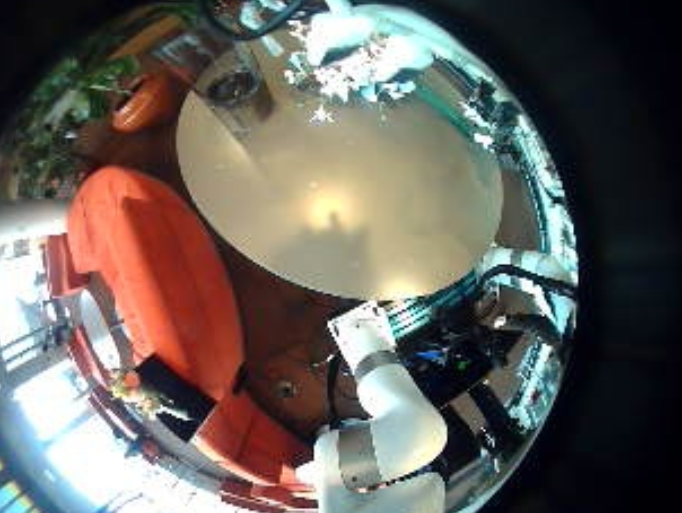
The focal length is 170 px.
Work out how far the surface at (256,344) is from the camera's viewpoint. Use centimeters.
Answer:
I'd say 97.0 cm.
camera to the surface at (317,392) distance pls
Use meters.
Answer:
1.081 m, roughly.
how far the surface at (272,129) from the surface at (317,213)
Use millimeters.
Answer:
The distance is about 198 mm.
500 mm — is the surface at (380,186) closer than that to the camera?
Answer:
yep
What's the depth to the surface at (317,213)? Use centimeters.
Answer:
30.7 cm, roughly.
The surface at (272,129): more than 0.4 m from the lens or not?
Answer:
nope
